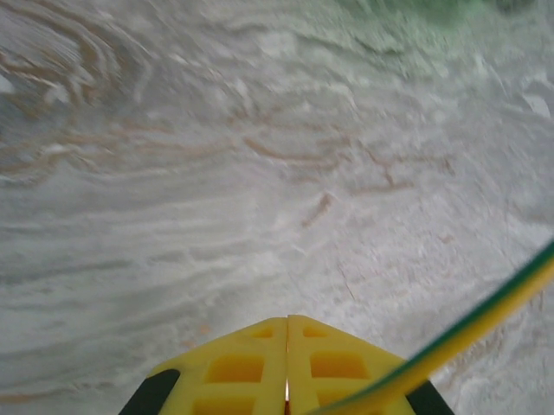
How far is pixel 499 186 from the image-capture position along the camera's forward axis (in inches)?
9.27

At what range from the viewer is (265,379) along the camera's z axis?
0.202ft

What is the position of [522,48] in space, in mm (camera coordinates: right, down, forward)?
(205, -135, 285)

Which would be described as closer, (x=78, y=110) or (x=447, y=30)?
(x=78, y=110)

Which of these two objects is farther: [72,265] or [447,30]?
[447,30]

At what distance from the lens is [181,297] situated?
0.137m

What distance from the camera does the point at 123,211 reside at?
0.134 m

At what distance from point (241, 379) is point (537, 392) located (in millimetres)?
231

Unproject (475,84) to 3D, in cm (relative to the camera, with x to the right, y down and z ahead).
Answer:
(14.3, -9.1, 24.8)

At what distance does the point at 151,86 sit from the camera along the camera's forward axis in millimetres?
149

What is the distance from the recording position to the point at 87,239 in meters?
0.127

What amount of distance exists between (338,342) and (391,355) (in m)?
0.011

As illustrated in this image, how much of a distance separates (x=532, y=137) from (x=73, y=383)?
32.9cm

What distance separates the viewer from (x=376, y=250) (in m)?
0.181

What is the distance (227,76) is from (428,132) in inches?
5.17

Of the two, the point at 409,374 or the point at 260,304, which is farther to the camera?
the point at 260,304

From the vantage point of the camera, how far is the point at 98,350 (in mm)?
122

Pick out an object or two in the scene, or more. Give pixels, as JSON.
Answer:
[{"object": "taut yellow-green cable", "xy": [485, 316]}]
